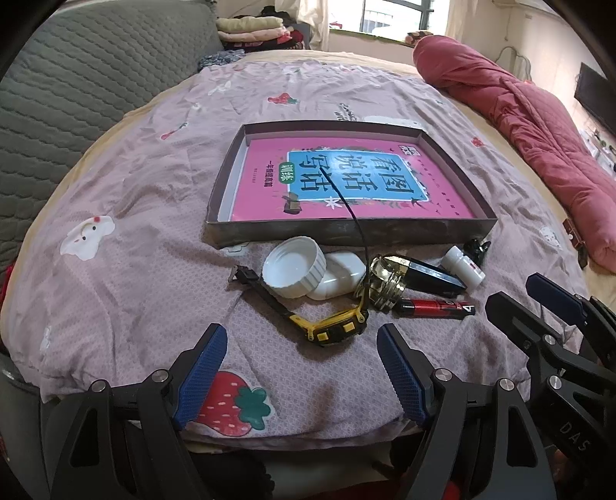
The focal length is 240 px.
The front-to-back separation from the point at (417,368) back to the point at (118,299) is 10 cm.
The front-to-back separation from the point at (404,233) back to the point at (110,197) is 4 cm.
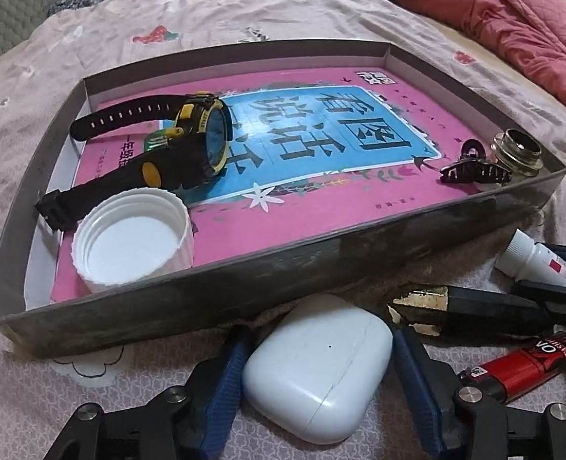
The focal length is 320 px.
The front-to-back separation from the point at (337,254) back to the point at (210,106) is 3 cm.
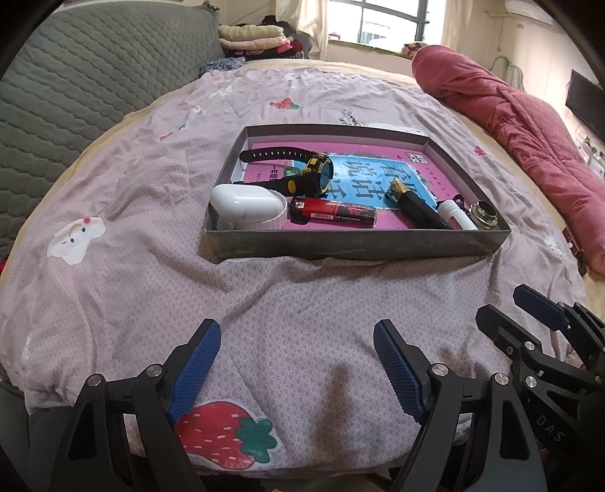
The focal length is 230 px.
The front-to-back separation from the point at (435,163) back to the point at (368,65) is 167 cm.
